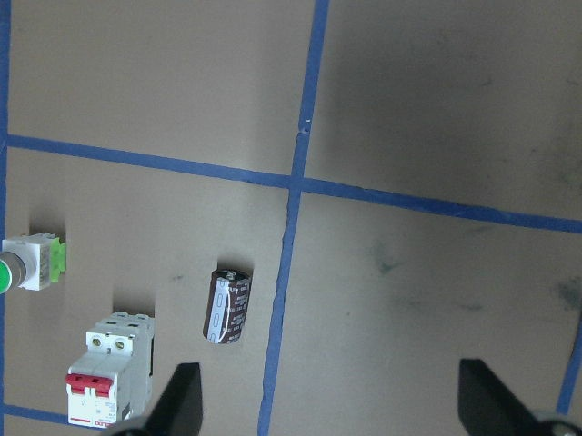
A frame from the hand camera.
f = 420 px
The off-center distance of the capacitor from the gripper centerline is sixty-two millimetres to the left.
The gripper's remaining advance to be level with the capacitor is one hundred fifty-two millimetres.
